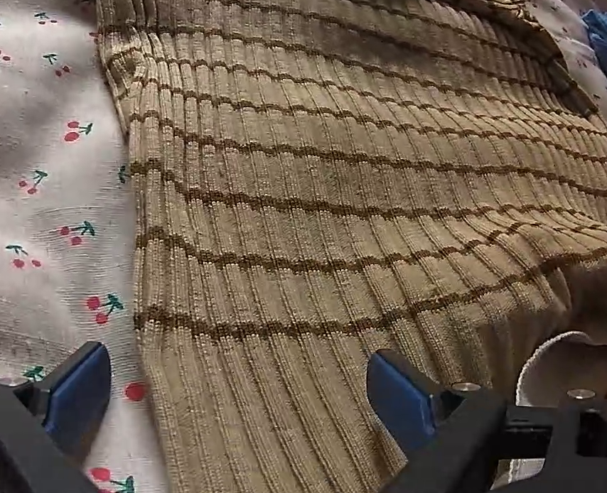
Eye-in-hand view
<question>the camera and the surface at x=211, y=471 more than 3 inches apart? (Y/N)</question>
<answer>Y.</answer>
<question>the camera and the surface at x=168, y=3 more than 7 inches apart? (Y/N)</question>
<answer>Y.</answer>
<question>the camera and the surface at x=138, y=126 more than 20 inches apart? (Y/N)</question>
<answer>N.</answer>
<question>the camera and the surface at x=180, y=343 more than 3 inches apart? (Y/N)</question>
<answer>Y.</answer>
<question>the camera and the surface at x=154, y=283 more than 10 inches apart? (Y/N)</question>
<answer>N.</answer>
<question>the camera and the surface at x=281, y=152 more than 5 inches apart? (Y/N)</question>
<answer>Y.</answer>
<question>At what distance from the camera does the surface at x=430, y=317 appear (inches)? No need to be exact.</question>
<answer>8 inches.</answer>
